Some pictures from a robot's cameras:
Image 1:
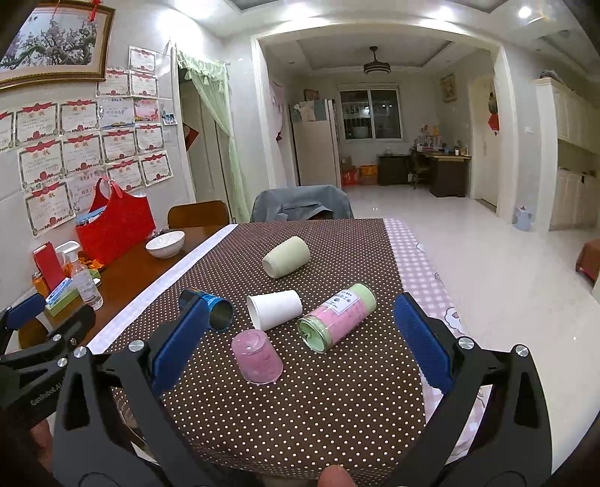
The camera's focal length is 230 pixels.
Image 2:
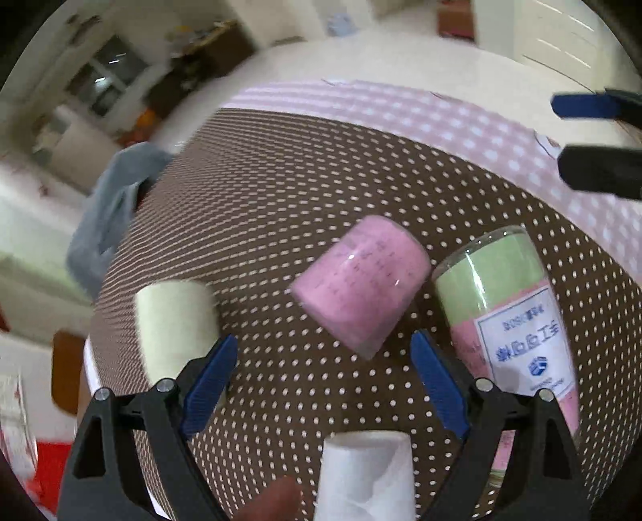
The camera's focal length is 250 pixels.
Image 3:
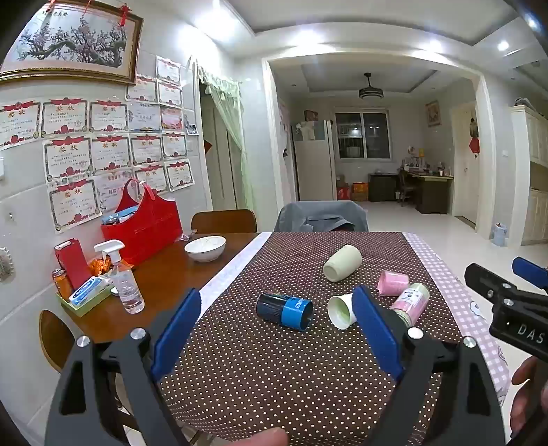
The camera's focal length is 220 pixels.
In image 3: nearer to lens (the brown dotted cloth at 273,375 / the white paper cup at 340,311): The brown dotted cloth.
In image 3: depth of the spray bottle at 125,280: 46 cm.
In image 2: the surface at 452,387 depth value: 7 cm.
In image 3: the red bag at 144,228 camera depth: 84 cm.
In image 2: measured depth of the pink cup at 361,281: 15 cm.
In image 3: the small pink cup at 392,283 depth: 44 cm.
